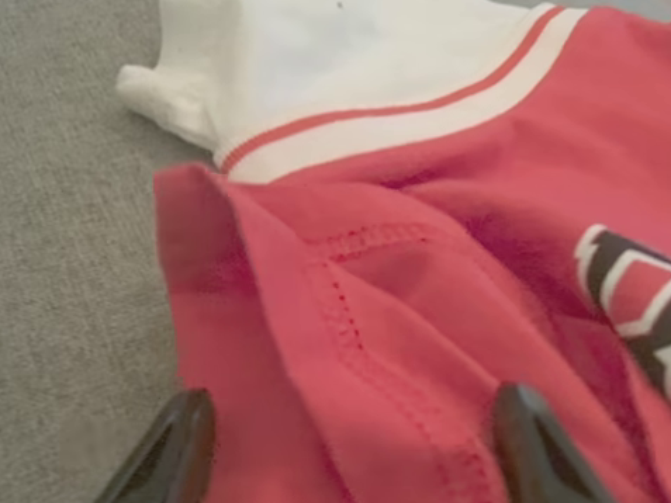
How far off is the garment at pixel x=566, y=256 from whoever took this picture in inches? Digits only.
Answer: 5.1
Estimate how far from the lens the point at x=660, y=40 is. (in inches) Digits only.
Answer: 8.5
How far is the point at x=580, y=295 from where the picture was taken in inches? Digits only.
Answer: 4.9
Let me know the depth of the point at x=273, y=499. (in inches) Digits only.
Answer: 3.5
What distance is the point at x=204, y=97 from the camera at in inches? Digits only.
Answer: 6.6
Could you estimate how far the point at x=298, y=464 is from the camera in inches? Digits only.
Answer: 3.7
Depth reading at the point at x=614, y=439 in inches? Digits only.
Answer: 4.0
What's the camera depth reading for the point at x=366, y=308 in inches? Digits only.
Answer: 4.2
